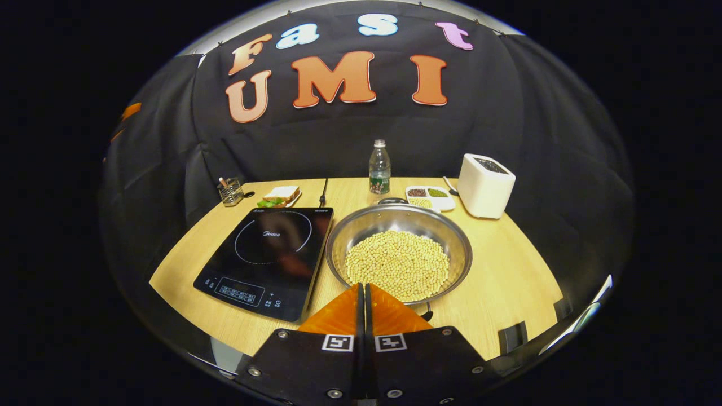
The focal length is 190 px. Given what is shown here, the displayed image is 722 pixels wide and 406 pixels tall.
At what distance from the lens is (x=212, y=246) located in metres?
0.370

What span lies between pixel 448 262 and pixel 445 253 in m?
0.026

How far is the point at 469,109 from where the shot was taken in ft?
1.938

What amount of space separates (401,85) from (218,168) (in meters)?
1.041

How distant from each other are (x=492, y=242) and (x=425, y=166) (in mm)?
521

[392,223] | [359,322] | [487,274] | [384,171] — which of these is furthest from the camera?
[384,171]

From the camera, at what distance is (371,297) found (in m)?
0.116

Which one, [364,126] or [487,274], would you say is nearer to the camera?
[487,274]

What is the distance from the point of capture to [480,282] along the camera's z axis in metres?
0.266

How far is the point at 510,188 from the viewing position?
37.0 cm

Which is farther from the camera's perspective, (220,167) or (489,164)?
(220,167)

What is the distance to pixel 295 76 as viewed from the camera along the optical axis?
20.63 inches

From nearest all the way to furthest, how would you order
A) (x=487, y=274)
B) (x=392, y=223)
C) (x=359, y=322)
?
(x=359, y=322) < (x=487, y=274) < (x=392, y=223)

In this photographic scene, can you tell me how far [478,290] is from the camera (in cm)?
25.1

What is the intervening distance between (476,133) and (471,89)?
9.75 inches

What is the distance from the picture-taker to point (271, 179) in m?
0.834

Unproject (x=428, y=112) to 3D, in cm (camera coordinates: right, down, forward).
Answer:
(28.1, -45.6, 63.1)

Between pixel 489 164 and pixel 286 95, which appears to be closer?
pixel 489 164

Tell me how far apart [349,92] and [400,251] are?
680 millimetres

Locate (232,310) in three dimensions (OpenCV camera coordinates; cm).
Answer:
(-24.1, 21.7, 21.4)

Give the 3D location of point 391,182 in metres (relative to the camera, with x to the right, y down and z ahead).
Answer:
(0.114, -0.109, 0.700)

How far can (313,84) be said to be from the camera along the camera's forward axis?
21.60 inches

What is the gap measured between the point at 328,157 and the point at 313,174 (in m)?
0.122
